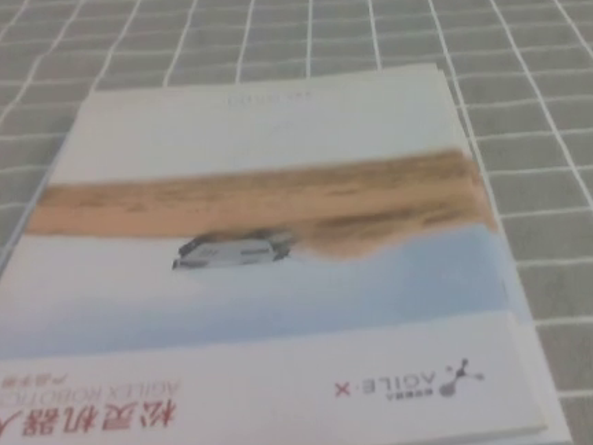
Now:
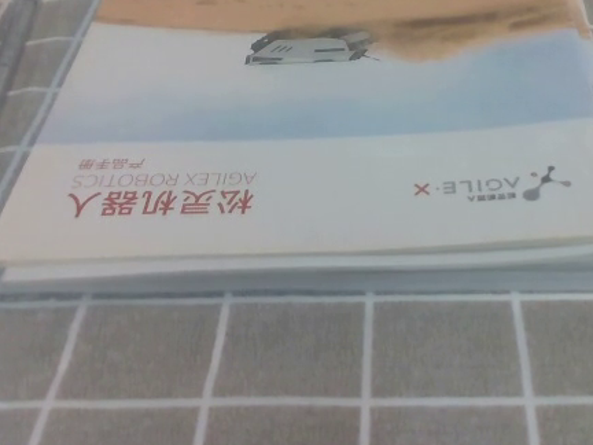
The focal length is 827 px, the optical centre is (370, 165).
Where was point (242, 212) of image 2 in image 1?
[164, 424]
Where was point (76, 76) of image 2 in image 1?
[3, 290]
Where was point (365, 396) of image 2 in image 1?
out of view
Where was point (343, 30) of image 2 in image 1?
[268, 231]
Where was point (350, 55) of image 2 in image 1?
[274, 256]
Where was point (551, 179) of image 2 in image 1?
[465, 373]
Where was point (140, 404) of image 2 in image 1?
out of view
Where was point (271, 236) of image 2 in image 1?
out of view
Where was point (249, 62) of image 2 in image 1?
[176, 267]
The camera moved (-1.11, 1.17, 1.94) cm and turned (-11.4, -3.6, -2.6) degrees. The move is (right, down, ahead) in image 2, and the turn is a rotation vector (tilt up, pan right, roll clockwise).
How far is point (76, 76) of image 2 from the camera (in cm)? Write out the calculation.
In image 1: (3, 290)
Lens distortion: small
With the camera's turn undone = (3, 290) rotated by (11.4, 3.6, 2.6) degrees = (65, 108)
Shift in y = 108 - 76 = 32 px
Pixels from centre = 108 - 165 = -57 px
Depth = (focal length * move down - pixels from centre * move ahead) / shift = (827 * 1.17 - (-57) * 1.94) / 32 = (967.59 - (-110.58)) / 32 = 1078.17 / 32 = 33.7 cm
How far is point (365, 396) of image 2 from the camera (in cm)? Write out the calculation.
In image 1: out of view, so can't triangulate
Depth by eye: about 25.0 cm
